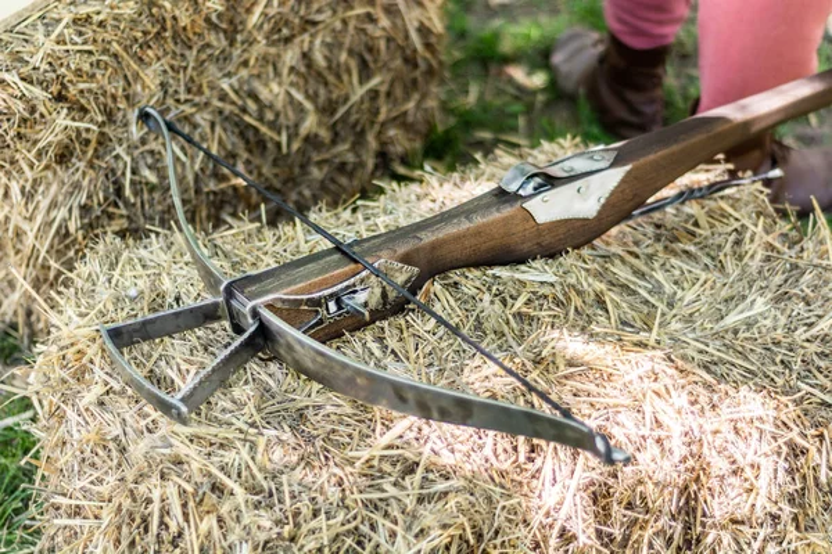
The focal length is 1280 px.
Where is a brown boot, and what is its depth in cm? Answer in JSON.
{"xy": [613, 79], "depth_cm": 188.0}
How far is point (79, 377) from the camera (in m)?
1.193
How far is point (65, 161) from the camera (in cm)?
141.7
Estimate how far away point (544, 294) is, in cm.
124.4
